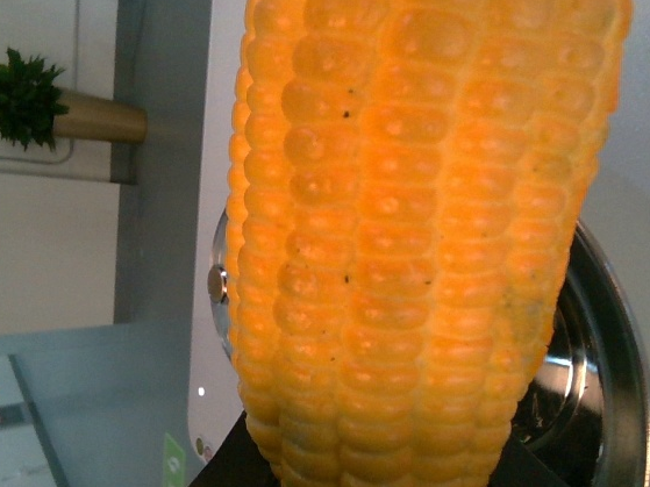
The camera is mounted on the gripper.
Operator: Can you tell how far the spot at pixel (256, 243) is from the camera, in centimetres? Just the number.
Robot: 6.0
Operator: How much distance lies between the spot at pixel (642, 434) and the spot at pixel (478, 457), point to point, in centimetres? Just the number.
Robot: 13.7
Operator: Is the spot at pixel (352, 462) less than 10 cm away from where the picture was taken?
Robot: yes
